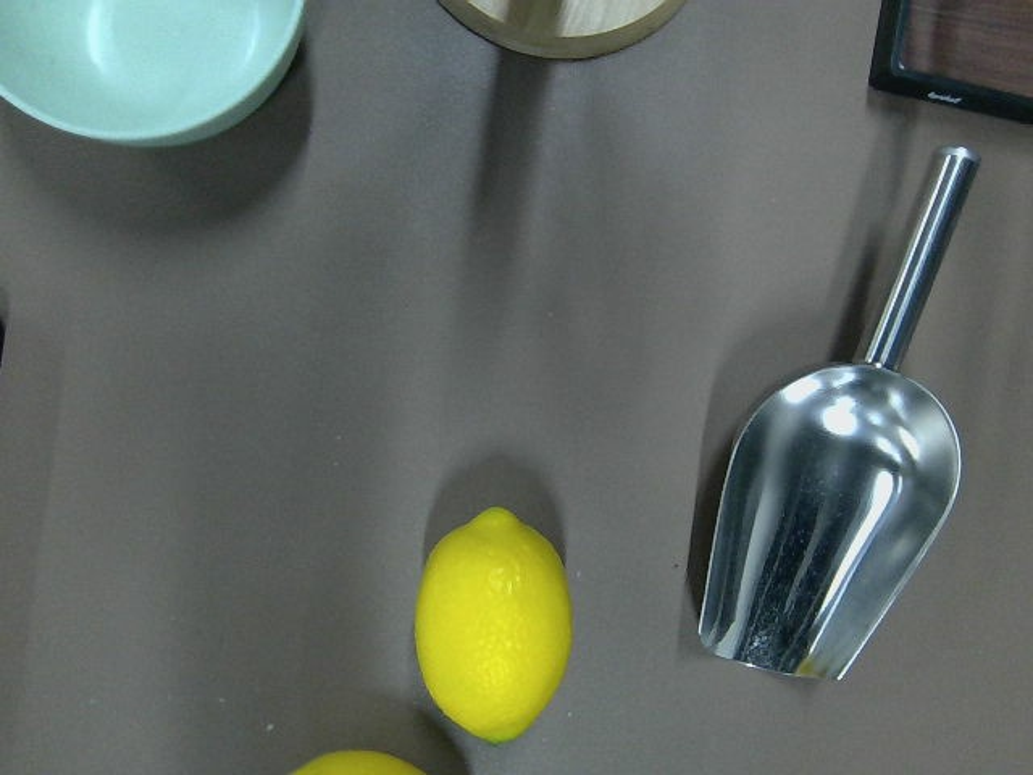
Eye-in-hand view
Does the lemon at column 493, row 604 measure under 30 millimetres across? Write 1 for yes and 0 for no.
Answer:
0
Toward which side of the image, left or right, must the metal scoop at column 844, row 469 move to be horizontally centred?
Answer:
Left
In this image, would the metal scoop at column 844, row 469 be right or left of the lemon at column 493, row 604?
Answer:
Right
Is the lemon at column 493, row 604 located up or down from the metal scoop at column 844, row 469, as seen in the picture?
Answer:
Down
